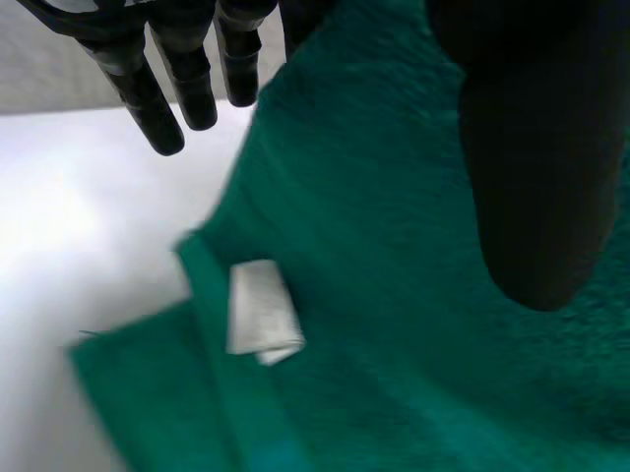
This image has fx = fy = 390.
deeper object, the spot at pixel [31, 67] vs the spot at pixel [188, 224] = spot at pixel [31, 67]
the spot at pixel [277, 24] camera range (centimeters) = 64.9
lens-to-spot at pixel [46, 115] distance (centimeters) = 47.8
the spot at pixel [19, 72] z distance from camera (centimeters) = 46.8
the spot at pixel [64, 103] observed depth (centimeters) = 50.9
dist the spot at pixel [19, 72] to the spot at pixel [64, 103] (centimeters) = 5.5
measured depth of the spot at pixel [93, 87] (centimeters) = 52.2
